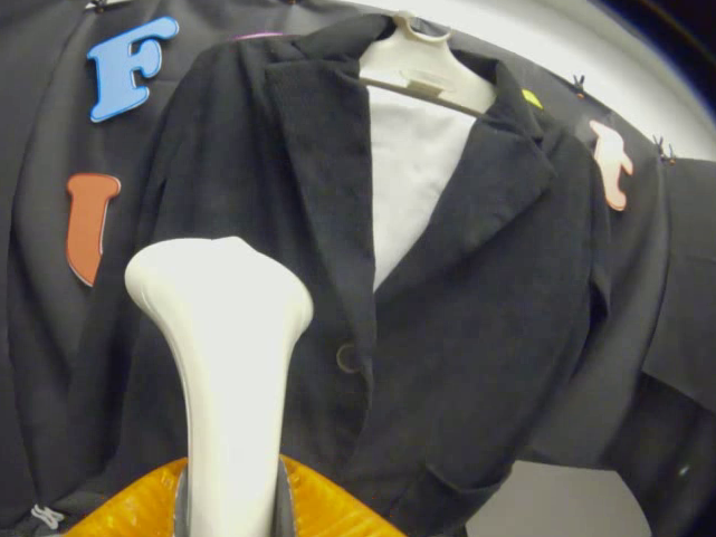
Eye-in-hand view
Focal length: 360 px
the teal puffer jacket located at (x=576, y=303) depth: no teal puffer jacket visible
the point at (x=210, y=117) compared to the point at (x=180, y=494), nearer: the point at (x=180, y=494)
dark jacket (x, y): (x=464, y=312)
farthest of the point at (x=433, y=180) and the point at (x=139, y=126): the point at (x=139, y=126)
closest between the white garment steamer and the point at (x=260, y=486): the point at (x=260, y=486)
